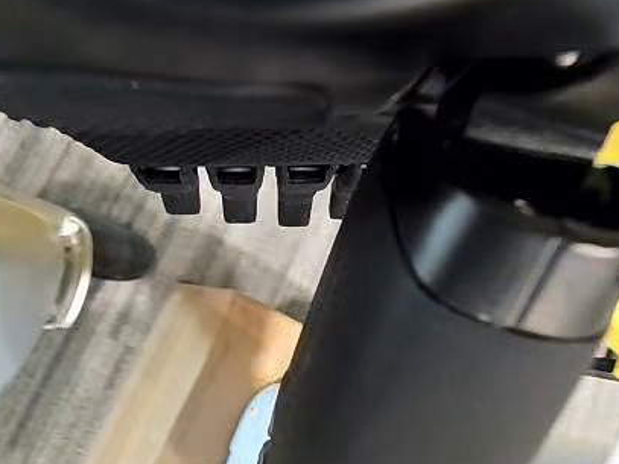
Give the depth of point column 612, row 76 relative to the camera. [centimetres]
Point column 612, row 76 sits about 5.6 cm away.
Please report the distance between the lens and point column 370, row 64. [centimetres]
Around 5.3 cm.
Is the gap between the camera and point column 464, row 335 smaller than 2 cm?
no
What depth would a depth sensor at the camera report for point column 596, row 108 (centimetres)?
It's roughly 5.7 cm from the lens.
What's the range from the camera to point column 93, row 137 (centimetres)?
8.2 cm.
